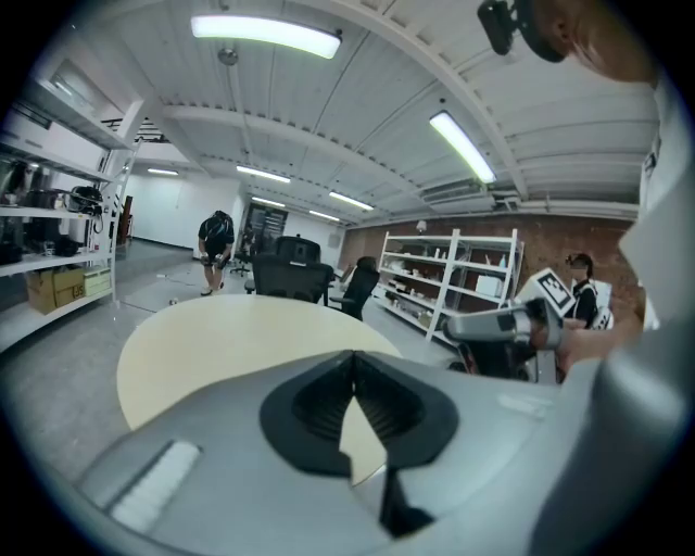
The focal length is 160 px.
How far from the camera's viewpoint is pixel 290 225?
4238mm

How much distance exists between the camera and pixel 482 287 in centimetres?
170.0

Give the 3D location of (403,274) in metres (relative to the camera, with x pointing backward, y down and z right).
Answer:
(-3.030, 0.047, 1.040)

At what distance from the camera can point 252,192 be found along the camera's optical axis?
3827 mm

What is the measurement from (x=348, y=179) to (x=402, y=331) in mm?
2972

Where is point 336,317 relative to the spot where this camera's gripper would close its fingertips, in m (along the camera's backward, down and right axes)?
(-0.677, 0.173, -0.070)

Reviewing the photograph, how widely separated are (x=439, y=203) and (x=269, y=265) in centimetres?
280.3

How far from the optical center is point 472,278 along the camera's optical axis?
89.59 inches

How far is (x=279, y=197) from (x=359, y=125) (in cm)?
328.3

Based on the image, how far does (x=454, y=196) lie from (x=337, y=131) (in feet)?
6.354

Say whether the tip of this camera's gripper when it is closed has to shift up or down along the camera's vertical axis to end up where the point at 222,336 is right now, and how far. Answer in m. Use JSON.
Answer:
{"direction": "down", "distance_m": 0.139}

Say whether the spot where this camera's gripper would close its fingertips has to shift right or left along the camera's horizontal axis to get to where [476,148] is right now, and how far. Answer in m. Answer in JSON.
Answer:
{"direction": "right", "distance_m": 1.115}

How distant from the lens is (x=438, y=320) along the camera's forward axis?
225.6 cm

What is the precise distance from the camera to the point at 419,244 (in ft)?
10.626

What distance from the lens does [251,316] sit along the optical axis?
0.576 meters

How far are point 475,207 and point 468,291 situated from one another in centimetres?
139.6

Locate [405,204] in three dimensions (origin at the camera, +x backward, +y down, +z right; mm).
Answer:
(-3505, -1541, 1304)

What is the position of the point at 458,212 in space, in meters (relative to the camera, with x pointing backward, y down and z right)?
(-2.545, -1.074, 1.984)

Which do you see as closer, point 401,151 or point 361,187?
point 401,151

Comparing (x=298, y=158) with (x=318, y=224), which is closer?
(x=298, y=158)

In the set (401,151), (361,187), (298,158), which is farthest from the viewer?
(361,187)

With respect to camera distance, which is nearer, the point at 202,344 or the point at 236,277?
the point at 202,344

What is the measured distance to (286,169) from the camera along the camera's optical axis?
116.59 inches

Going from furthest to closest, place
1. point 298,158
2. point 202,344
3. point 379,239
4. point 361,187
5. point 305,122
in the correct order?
point 379,239, point 361,187, point 298,158, point 305,122, point 202,344

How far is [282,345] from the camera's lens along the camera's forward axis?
461 millimetres

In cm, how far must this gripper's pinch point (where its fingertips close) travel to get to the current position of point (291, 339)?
47.8

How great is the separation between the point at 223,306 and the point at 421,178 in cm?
301.5
